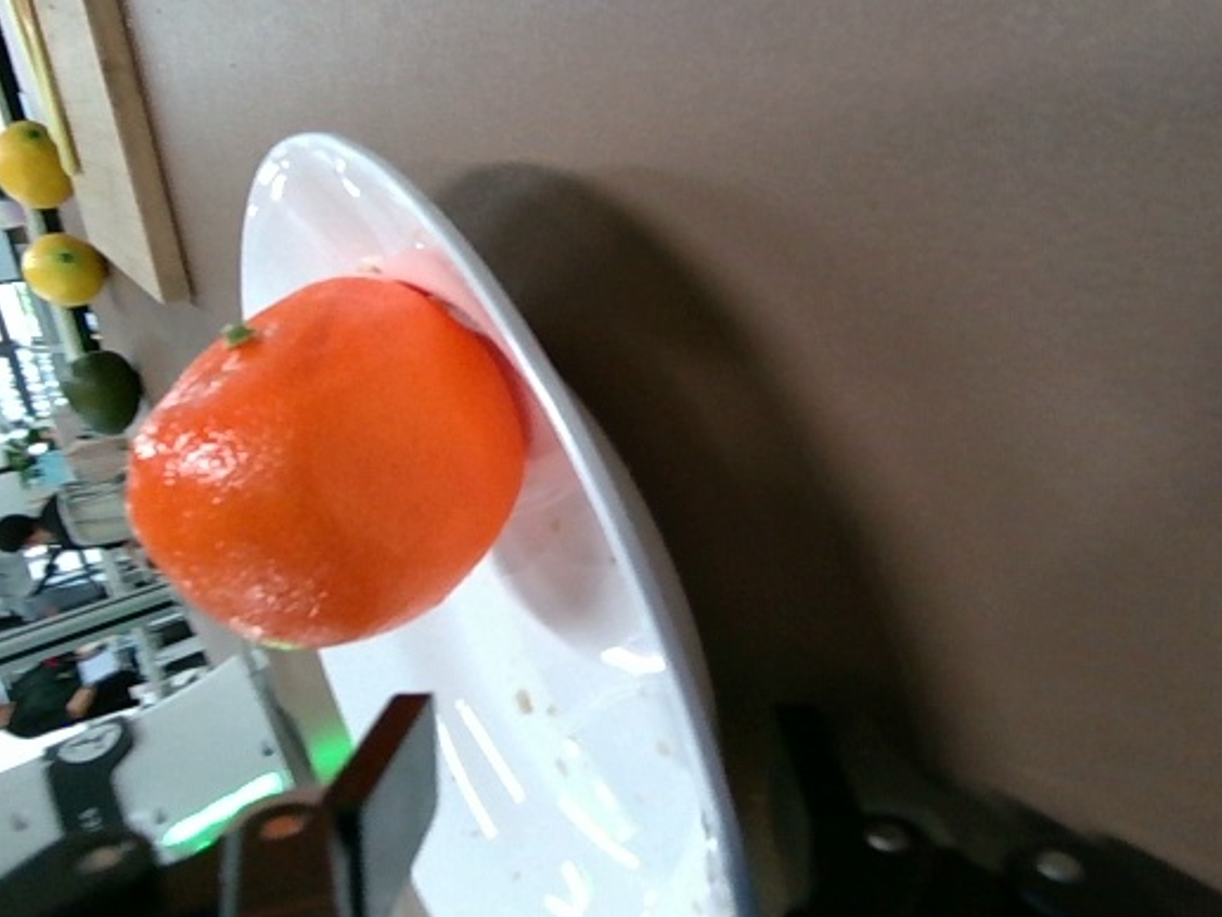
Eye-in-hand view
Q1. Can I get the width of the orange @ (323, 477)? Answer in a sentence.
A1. The orange @ (323, 477) is approximately 6.2 centimetres in width.

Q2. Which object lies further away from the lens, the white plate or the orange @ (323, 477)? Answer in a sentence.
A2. Between the white plate and the orange @ (323, 477), the object deeper in the scene is the white plate.

